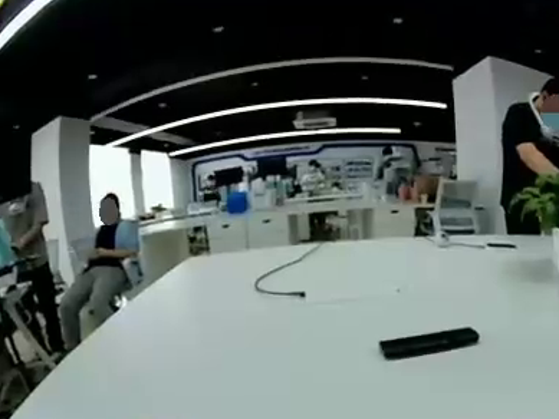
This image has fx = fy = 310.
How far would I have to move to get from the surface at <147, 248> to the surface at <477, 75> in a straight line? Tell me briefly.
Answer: Best guess: 392.9 centimeters.
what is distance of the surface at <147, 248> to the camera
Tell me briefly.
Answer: It's about 290.7 centimeters away.
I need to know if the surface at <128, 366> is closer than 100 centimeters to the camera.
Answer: yes
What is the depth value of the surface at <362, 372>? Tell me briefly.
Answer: The camera is 32.8 centimeters from the surface at <362, 372>.
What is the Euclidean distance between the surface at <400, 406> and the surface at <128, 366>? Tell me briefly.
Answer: Roughly 41.8 centimeters in a straight line.
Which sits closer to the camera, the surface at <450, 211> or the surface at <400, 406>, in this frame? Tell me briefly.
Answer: The surface at <400, 406> is closest.
